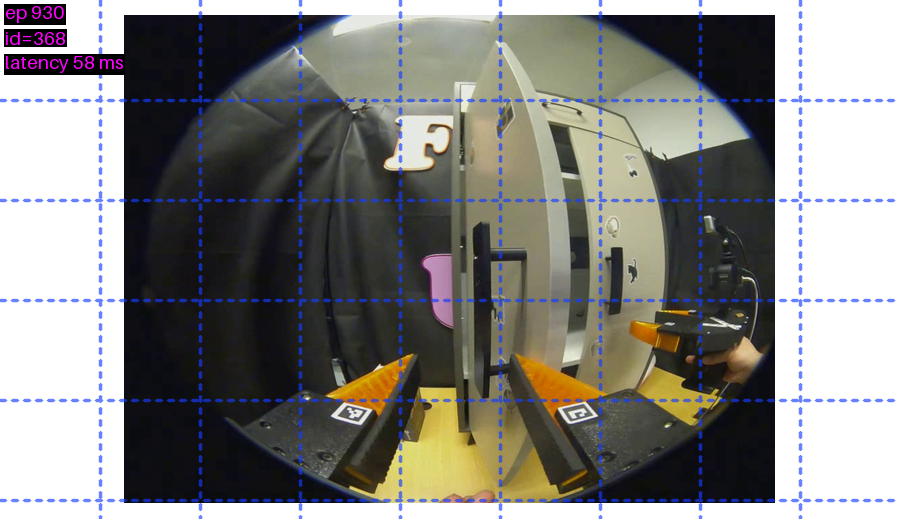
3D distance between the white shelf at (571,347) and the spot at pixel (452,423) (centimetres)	47.8
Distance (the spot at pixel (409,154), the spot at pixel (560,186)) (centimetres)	71.3
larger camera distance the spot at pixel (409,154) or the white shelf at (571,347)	spot at pixel (409,154)
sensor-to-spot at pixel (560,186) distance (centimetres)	11.8
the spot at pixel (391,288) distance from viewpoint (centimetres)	70.9
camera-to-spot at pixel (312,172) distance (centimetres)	50.8
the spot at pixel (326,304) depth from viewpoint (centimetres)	60.9
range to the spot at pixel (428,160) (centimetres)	69.2
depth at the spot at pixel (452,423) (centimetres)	51.8
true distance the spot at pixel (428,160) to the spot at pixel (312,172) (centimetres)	39.9
